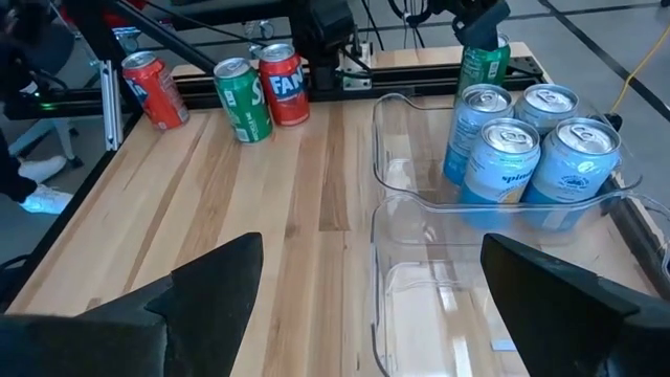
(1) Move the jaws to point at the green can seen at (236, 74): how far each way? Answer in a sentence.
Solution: You point straight at the green can seen at (236, 74) after moving 161mm left and 43mm up.
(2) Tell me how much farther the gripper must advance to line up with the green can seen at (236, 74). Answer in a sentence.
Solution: The gripper's remaining advance to be level with the green can seen at (236, 74) is 408mm.
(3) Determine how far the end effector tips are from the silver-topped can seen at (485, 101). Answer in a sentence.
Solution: Measured from the fingertips, the silver-topped can seen at (485, 101) is 331mm away.
